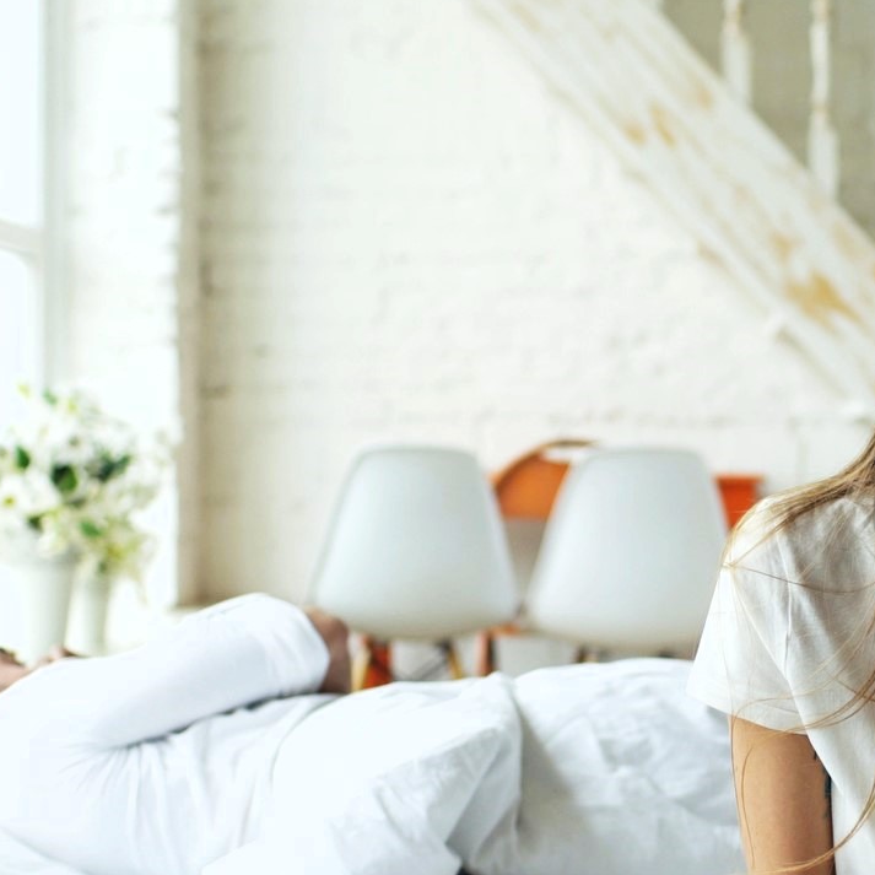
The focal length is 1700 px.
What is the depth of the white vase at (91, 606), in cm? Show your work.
Edges: (93, 568), (84, 656)
Physical size: about 15.8 cm
Apparent size = sqrt((93 - 84)^2 + (656 - 568)^2) = 88 px
Distance = focal length * physical size / apparent size = 1700 * 15.8 / 88 = 305.2 cm
